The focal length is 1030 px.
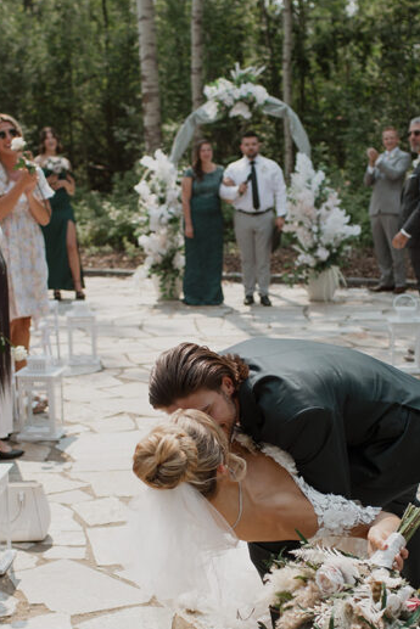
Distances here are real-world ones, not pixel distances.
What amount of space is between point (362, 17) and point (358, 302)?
30.3 feet

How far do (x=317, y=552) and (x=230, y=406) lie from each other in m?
0.49

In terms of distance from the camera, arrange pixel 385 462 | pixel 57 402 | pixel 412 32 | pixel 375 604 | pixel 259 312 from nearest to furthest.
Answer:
pixel 375 604, pixel 385 462, pixel 57 402, pixel 259 312, pixel 412 32

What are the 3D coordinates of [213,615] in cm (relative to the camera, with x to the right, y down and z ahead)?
(1, 129, 433)

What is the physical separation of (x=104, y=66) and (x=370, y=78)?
7579 mm

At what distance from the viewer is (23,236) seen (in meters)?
8.00

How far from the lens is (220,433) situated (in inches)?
112

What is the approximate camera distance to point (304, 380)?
10.1 feet

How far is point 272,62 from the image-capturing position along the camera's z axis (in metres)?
21.9

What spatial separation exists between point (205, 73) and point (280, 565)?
21371mm

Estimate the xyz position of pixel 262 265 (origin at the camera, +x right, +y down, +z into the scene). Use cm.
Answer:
(63, -58, 1254)

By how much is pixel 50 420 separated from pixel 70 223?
594 cm

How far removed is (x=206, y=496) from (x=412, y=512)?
628 millimetres

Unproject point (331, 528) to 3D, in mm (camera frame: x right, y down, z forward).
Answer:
(357, 627, 2973)

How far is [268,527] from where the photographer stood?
119 inches

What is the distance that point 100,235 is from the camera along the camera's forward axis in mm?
18548

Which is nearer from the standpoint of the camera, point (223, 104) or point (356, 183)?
point (223, 104)

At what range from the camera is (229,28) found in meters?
23.3

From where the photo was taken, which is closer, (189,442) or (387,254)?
(189,442)

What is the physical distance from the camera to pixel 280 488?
3.00 metres

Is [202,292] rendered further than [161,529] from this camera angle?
Yes

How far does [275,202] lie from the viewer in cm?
1256

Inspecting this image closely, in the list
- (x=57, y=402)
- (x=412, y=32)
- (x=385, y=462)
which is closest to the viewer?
(x=385, y=462)
